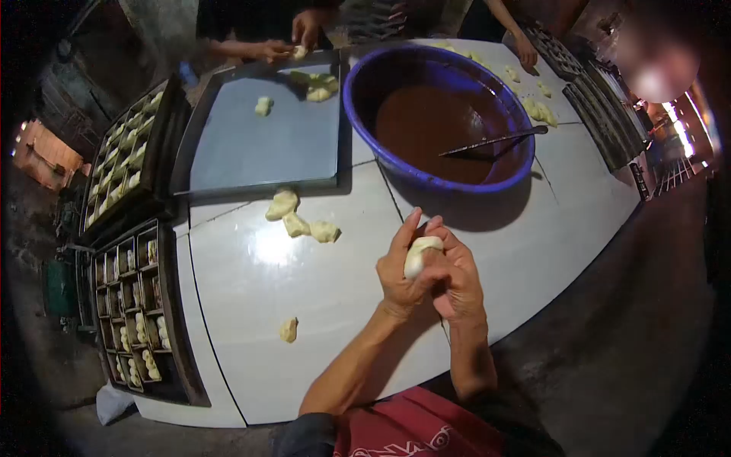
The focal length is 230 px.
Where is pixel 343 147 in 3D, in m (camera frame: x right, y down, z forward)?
(-0.050, -0.184, 0.500)

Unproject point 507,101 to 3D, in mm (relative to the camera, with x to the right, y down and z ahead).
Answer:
(357, -324, 442)

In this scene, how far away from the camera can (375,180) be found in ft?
1.665

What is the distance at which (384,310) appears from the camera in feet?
1.013

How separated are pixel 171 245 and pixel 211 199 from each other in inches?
6.74

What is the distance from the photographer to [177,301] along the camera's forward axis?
0.413m

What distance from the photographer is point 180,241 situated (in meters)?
0.454

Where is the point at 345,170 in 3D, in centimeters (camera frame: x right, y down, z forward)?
(-4.5, -13.2, 50.5)

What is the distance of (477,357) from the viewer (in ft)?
0.943

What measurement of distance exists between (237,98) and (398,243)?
2.227 feet

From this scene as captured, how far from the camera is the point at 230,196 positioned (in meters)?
0.486

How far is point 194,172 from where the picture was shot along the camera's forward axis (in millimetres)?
491

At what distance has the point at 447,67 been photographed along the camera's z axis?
49.1cm

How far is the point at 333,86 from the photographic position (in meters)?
0.553

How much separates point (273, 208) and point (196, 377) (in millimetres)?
462
